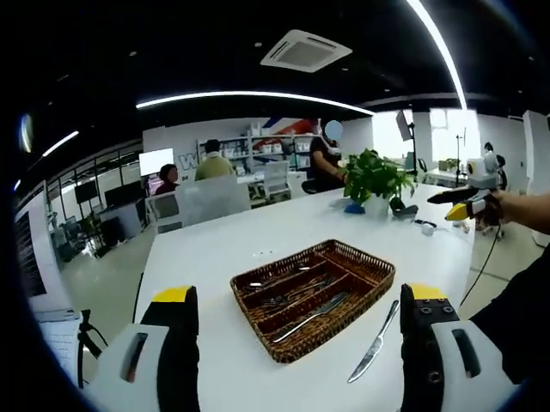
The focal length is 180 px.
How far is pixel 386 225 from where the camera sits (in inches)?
29.47

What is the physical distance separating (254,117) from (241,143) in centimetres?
92.7

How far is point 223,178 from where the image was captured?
3.865 ft

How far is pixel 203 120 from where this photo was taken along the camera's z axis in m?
4.37

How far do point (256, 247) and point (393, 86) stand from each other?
490.7 cm

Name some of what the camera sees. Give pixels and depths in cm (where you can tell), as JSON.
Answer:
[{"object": "potted plant", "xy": [375, 178], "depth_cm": 74.1}, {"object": "wicker tray", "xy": [314, 294]}, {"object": "white counter", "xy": [215, 240], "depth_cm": 76.6}]

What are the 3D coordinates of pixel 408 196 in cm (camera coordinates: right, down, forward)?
(88.5, -11.4, 117.6)

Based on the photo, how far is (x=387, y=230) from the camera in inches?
27.62

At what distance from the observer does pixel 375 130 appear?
4.93 meters

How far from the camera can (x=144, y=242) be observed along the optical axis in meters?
2.62

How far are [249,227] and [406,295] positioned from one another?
0.86 metres

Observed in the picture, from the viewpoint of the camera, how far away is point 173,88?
232.2 cm

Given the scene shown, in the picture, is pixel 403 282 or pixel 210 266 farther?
pixel 210 266

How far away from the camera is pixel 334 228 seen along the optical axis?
0.78 m

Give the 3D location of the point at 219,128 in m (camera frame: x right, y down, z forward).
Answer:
(-2.186, -2.491, 4.747)

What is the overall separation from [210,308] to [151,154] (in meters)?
2.99

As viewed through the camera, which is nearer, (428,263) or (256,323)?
(256,323)

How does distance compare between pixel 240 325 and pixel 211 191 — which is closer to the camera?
pixel 240 325
